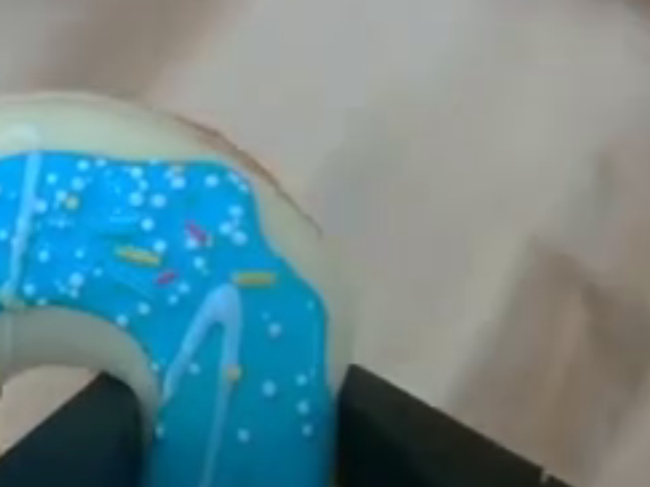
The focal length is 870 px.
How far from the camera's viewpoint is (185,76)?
0.699 feet

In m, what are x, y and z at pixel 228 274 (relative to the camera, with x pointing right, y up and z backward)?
(-0.010, -0.003, -0.092)

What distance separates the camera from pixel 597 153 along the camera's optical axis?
22.4 cm

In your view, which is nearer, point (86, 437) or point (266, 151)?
point (86, 437)

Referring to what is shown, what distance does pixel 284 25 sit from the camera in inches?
8.63

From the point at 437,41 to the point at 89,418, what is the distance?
16.3 cm

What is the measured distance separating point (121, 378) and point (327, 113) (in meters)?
0.134

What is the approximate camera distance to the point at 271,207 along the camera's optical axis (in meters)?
0.095

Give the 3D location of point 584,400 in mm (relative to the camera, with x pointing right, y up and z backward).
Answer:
(58, -36, -212)

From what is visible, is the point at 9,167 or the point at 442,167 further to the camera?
the point at 442,167

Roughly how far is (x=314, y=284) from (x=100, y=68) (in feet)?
0.448

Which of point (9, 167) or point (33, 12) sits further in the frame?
point (33, 12)

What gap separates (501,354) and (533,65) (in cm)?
7.2

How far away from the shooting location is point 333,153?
0.705 feet

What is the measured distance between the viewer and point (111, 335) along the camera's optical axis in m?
0.091

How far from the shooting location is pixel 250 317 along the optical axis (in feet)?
0.303

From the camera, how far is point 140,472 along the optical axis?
3.56 inches

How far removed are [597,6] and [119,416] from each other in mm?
185

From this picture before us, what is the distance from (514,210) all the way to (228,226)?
0.138 meters

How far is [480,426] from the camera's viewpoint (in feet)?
0.682

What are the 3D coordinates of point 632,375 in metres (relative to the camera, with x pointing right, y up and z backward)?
(0.069, -0.031, -0.215)
